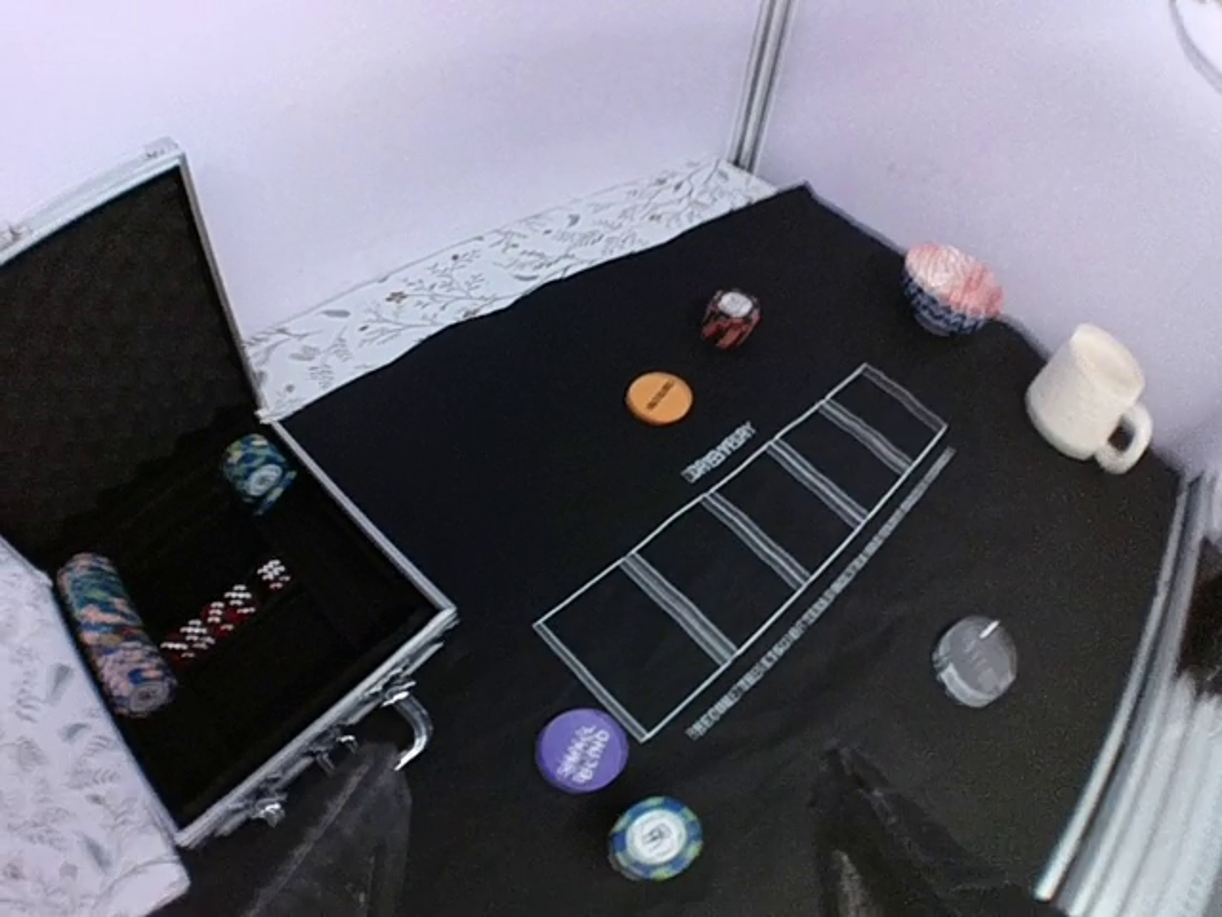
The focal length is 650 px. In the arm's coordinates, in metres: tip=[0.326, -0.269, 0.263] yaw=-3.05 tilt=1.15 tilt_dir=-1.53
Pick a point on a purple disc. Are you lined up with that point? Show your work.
Purple disc: at (583, 744)
Going straight down, the gripper lands at: (555, 870)
Offset right in the image ≈ 0.013 m
Offset up in the image ≈ 0.071 m
Image right, in the arm's axes = (cos(yaw), sin(yaw)) = (cos(-3.05), sin(-3.05)) = (-0.996, -0.091)
Image up, in the arm's axes = (-sin(yaw), cos(yaw)) = (0.091, -0.996)
Move = offset right · image right + offset up · image up = 0.013 · (-0.996, -0.091) + 0.071 · (0.091, -0.996) = (-0.006, -0.072) m
Target = tip + move = (0.326, -0.269) + (-0.006, -0.072) = (0.320, -0.341) m
Length of the move = √((-0.006)² + (-0.072)²) = 0.072 m
Lined up (within 0.02 m)? 0.072 ≥ 0.02, so no
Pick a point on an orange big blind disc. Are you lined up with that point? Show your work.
Orange big blind disc: at (659, 396)
Going straight down, the gripper lands at: (555, 870)
Offset right in the image ≈ 0.065 m
Offset up in the image ≈ 0.337 m
Image right, in the arm's axes = (cos(yaw), sin(yaw)) = (cos(-3.05), sin(-3.05)) = (-0.996, -0.091)
Image up, in the arm's axes = (-sin(yaw), cos(yaw)) = (0.091, -0.996)
Move = offset right · image right + offset up · image up = 0.065 · (-0.996, -0.091) + 0.337 · (0.091, -0.996) = (-0.034, -0.342) m
Target = tip + move = (0.326, -0.269) + (-0.034, -0.342) = (0.292, -0.611) m
Length of the move = √((-0.034)² + (-0.342)²) = 0.344 m
Lined up (within 0.02 m)? 0.344 ≥ 0.02, so no
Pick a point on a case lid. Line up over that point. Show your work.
Case lid: at (121, 354)
Going straight down, the gripper lands at: (555, 870)
Offset right in the image ≈ -0.264 m
Offset up in the image ≈ 0.209 m
Image right, in the arm's axes = (cos(yaw), sin(yaw)) = (cos(-3.05), sin(-3.05)) = (-0.996, -0.091)
Image up, in the arm's axes = (-sin(yaw), cos(yaw)) = (0.091, -0.996)
Move = offset right · image right + offset up · image up = -0.264 · (-0.996, -0.091) + 0.209 · (0.091, -0.996) = (0.282, -0.184) m
Target = tip + move = (0.326, -0.269) + (0.282, -0.184) = (0.608, -0.453) m
Length of the move = √(0.282² + (-0.184)²) = 0.337 m
Lined up before the move (within 0.02 m)? 0.337 ≥ 0.02, so no
